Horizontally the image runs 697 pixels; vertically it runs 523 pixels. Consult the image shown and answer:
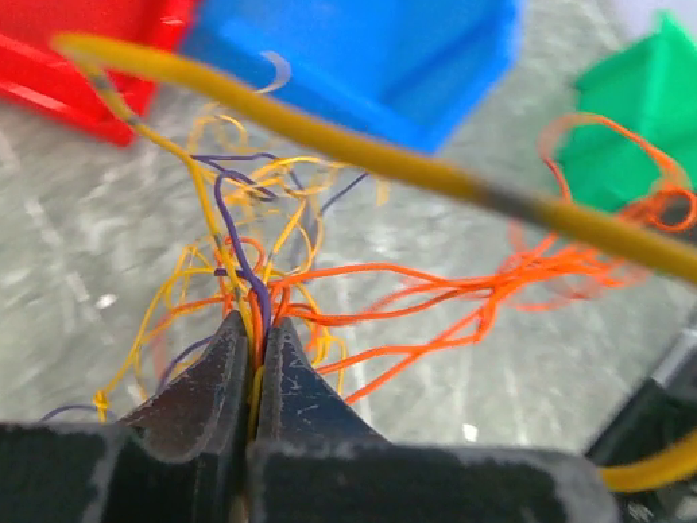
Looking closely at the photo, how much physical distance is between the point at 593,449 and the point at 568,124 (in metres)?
0.272

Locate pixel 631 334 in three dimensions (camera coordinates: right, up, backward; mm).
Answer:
(235, -61, -512)

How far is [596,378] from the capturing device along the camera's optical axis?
1.553 ft

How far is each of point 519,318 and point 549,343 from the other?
0.109 feet

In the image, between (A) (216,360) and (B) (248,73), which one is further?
(B) (248,73)

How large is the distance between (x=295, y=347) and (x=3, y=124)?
23.4cm

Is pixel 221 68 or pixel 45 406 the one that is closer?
pixel 45 406

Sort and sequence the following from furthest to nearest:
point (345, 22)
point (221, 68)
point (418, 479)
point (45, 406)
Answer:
1. point (345, 22)
2. point (221, 68)
3. point (45, 406)
4. point (418, 479)

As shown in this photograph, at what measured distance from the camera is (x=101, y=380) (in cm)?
26.8

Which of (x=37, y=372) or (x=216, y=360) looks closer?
(x=216, y=360)

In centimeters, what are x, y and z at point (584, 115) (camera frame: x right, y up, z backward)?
(20.0, 12.6, -51.9)

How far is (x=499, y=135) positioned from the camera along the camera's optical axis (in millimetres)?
475

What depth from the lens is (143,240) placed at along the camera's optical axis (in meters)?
0.295

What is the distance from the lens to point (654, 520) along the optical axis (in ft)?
1.492

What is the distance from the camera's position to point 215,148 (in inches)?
12.99

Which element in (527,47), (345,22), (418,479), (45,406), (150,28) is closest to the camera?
(418,479)

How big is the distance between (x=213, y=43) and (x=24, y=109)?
0.100 meters

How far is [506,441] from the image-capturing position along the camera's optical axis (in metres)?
0.405

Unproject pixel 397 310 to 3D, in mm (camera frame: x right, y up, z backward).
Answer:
(29, -31, -374)

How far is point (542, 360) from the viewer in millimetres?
443

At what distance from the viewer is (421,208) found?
41.0 cm

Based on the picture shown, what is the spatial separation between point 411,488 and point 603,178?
0.467 metres

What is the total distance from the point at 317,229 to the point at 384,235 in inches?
2.02
